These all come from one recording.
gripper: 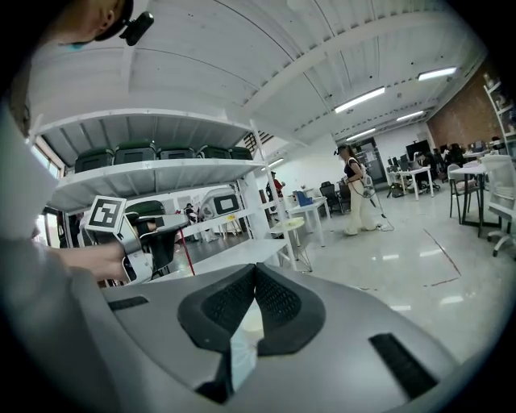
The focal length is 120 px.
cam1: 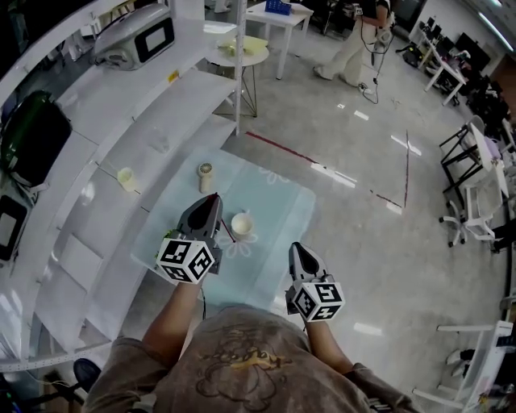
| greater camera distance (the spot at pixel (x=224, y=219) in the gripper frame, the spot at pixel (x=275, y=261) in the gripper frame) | the spot at pixel (x=275, y=261) in the gripper frame |
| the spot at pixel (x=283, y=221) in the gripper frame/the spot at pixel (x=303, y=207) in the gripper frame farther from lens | the spot at pixel (x=303, y=207) in the gripper frame |
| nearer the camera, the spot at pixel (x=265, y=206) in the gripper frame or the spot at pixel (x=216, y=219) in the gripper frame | the spot at pixel (x=216, y=219) in the gripper frame |
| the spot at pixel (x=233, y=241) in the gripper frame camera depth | 3.29 m |
